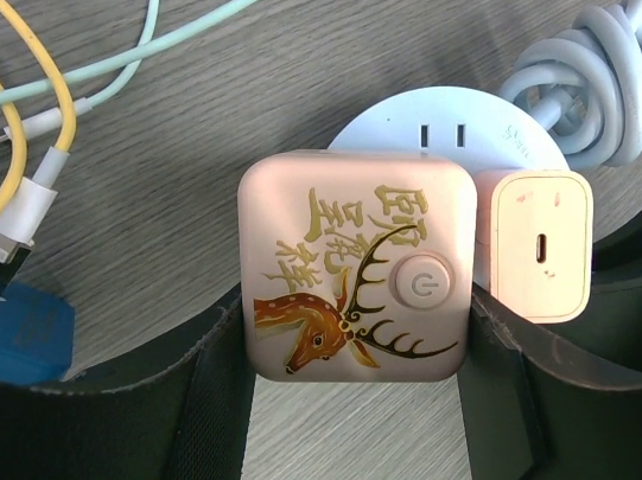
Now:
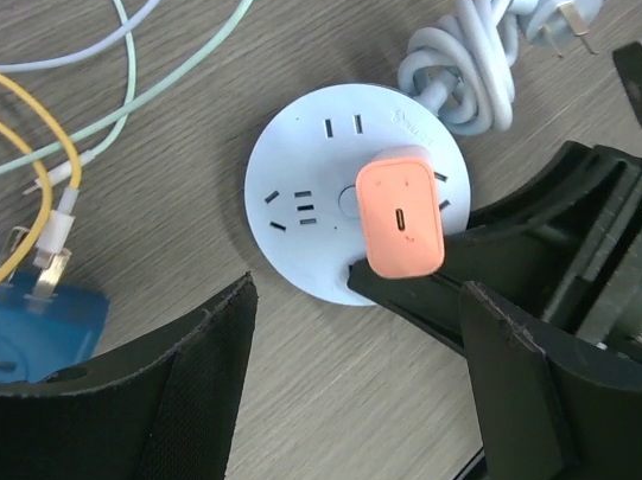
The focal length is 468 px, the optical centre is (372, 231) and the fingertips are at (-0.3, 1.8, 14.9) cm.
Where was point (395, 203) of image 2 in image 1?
[538, 227]
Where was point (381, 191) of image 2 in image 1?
[523, 209]
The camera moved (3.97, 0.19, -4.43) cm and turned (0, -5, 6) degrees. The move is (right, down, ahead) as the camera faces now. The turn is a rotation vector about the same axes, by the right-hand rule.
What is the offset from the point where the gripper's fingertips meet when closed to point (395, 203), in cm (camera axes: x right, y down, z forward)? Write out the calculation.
In image 1: (538, 227)
Lens distortion: small
With the camera's turn undone = (538, 227) rotated by (0, 5, -6) degrees = (584, 207)
Shift in x = 584 − 395 = 189 px
Pixels from centre = 584 − 372 = 212 px
Depth = (focal length × move right − pixels from centre × move ahead) ÷ shift = (468 × 3.97 − 212 × (-4.43)) ÷ 189 = (1857.96 − (-939.16)) ÷ 189 = 2797.12 ÷ 189 = 14.8 cm
Right of the camera = (x − centre x) × depth ÷ focal length = (395 − 372) × 14.8 ÷ 468 = 0.7 cm
Down from the camera = (y − centre y) × depth ÷ focal length = (203 − 231) × 14.8 ÷ 468 = -0.9 cm
Offset = (right, down, depth) − fingertips = (0.7, -0.9, 14.8) − (-0.3, 1.8, 14.9) = (1.0, -2.7, -0.1) cm
Between the fingers? no
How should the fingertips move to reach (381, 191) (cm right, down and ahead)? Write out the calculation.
In image 1: (523, 209)
Lens distortion: small
With the camera's turn undone = (523, 209) rotated by (0, 5, -6) degrees = (566, 190)
Shift in x = 566 − 381 = 185 px
Pixels from centre = 566 − 372 = 194 px
Depth = (focal length × move right − pixels from centre × move ahead) ÷ shift = (468 × 3.97 − 194 × (-4.43)) ÷ 185 = (1857.96 − (-859.42)) ÷ 185 = 2717.38 ÷ 185 = 14.7 cm
Right of the camera = (x − centre x) × depth ÷ focal length = (381 − 372) × 14.7 ÷ 468 = 0.3 cm
Down from the camera = (y − centre y) × depth ÷ focal length = (191 − 231) × 14.7 ÷ 468 = -1.3 cm
Offset = (right, down, depth) − fingertips = (0.3, -1.3, 14.7) − (-0.3, 1.8, 14.9) = (0.6, -3.1, -0.2) cm
Between the fingers? no
